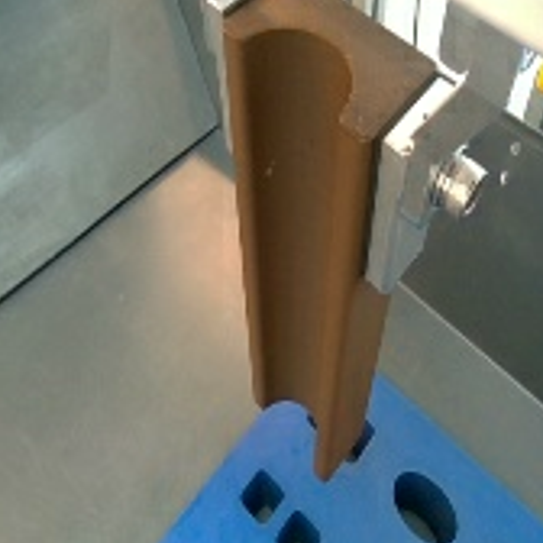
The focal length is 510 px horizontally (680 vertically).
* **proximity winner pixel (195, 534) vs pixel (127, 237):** pixel (195, 534)
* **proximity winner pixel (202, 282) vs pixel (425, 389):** pixel (425, 389)
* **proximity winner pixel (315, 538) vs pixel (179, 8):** pixel (315, 538)
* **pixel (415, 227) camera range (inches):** 5
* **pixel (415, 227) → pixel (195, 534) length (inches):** 10
